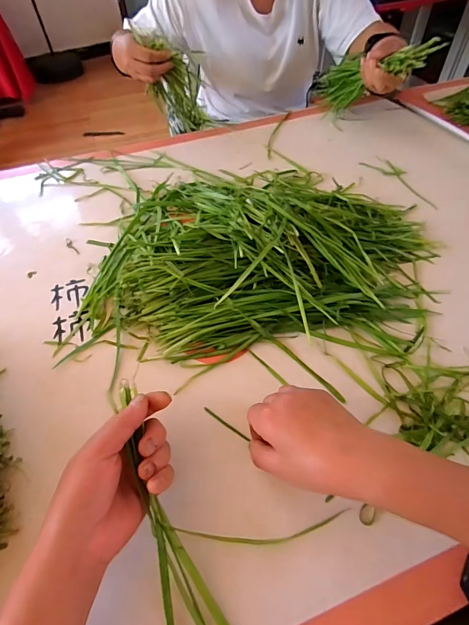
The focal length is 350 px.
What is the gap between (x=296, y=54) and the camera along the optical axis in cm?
86.7

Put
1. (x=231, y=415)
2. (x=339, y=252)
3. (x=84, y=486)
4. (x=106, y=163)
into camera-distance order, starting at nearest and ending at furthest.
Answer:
(x=84, y=486) < (x=231, y=415) < (x=339, y=252) < (x=106, y=163)

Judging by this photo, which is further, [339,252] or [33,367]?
[339,252]

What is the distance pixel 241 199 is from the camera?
1.547 feet

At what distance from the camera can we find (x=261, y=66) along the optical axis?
87.7 centimetres

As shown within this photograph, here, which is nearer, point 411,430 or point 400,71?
point 411,430

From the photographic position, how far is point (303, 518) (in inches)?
11.71

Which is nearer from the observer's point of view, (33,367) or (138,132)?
(33,367)

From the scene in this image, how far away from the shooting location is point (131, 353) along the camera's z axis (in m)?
0.40

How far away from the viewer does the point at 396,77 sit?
1.834 feet

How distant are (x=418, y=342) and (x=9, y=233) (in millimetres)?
593

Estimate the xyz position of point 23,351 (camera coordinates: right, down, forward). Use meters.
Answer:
(-0.244, 0.045, 0.400)

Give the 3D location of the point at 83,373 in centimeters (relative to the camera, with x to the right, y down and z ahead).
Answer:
(-16.8, 6.8, 38.4)

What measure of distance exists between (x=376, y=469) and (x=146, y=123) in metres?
2.53

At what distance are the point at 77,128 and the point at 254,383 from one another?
8.052 feet

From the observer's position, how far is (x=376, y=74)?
57.2 cm

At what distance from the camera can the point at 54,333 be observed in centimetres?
41.7

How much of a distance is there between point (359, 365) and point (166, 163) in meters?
0.51

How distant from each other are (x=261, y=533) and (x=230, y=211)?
364 mm

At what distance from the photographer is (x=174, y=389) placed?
364mm

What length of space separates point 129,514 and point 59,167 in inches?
25.05

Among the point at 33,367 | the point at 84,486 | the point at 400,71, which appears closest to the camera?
the point at 84,486

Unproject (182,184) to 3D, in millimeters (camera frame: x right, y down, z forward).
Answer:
(-89, -220, 591)
